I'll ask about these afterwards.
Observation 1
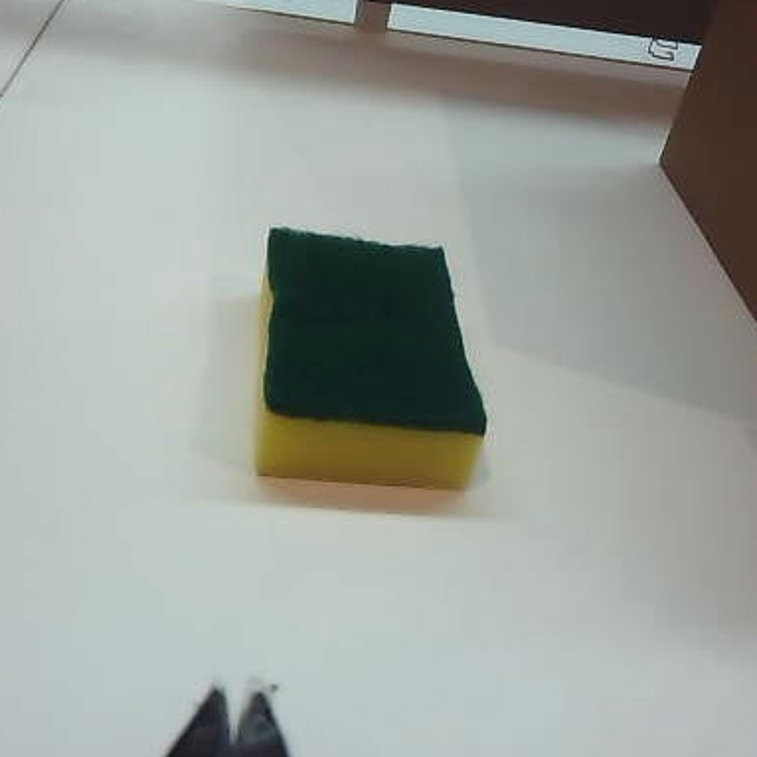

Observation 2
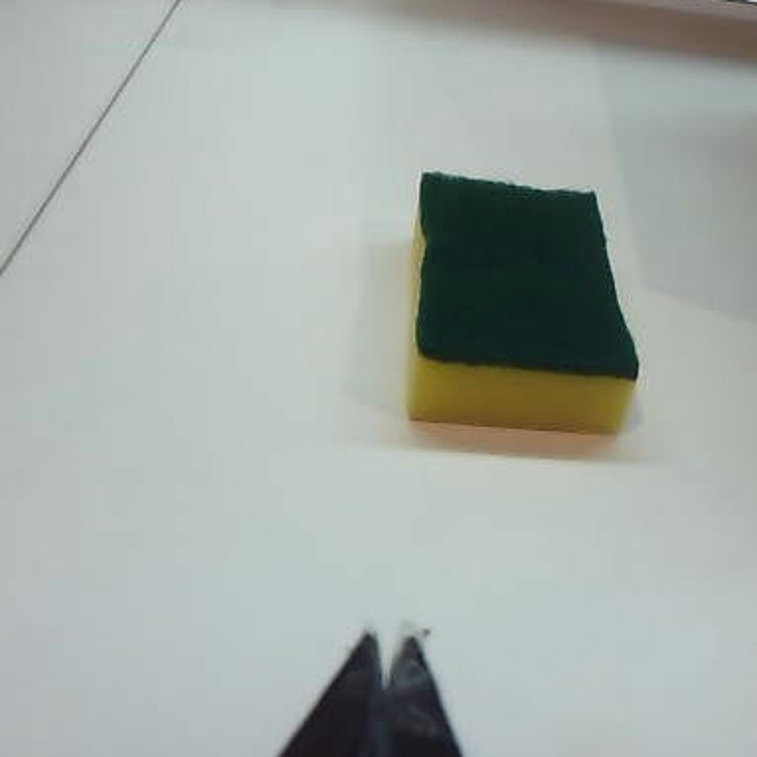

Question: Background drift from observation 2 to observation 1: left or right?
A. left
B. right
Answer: A. left

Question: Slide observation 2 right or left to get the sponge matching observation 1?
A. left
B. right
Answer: A. left

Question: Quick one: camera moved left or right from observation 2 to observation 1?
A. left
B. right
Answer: B. right

